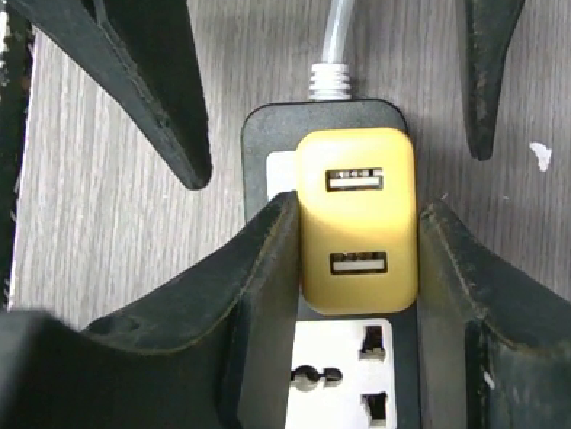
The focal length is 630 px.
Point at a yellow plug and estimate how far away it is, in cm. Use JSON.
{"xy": [353, 162], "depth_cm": 13.5}
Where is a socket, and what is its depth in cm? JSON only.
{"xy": [340, 406], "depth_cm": 18.1}
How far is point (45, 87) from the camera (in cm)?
23.6
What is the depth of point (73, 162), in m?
0.23
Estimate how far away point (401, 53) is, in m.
0.23
